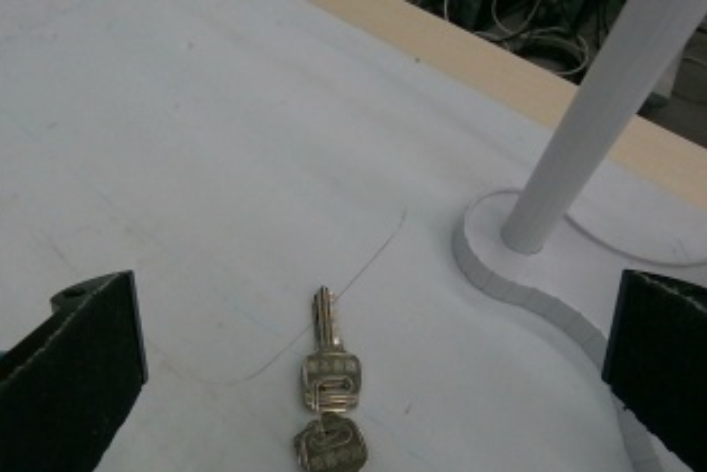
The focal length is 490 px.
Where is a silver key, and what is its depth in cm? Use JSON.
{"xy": [333, 365], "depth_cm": 20.2}
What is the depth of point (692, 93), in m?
1.373
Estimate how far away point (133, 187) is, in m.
0.254
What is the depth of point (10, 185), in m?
0.252
